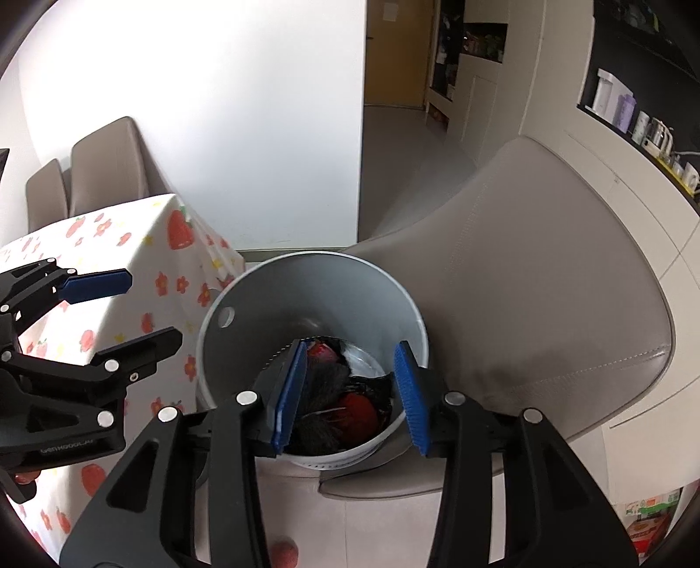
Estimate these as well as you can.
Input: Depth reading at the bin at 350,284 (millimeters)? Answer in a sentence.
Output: The range from the camera to the bin at 350,284 is 325 mm.
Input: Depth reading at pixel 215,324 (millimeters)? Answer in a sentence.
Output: The range from the camera to pixel 215,324 is 252 mm.
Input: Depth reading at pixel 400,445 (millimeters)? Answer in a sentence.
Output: The range from the camera to pixel 400,445 is 393 mm.
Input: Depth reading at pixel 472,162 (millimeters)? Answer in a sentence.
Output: The range from the camera to pixel 472,162 is 2090 mm.
